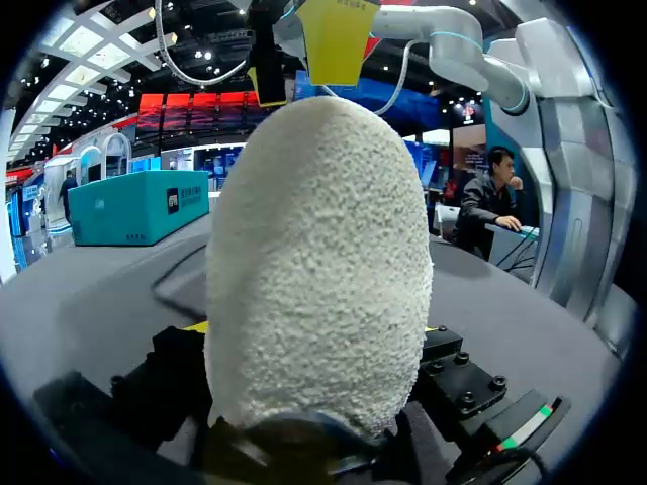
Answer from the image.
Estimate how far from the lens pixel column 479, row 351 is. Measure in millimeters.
116 millimeters
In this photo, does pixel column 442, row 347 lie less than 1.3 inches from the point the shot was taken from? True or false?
false
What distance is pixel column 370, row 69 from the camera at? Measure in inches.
142.3 inches
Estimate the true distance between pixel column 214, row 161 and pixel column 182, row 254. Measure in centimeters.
521.5 centimeters
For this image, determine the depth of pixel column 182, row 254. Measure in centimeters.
29.1 centimeters
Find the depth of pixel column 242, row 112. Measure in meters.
4.461 meters
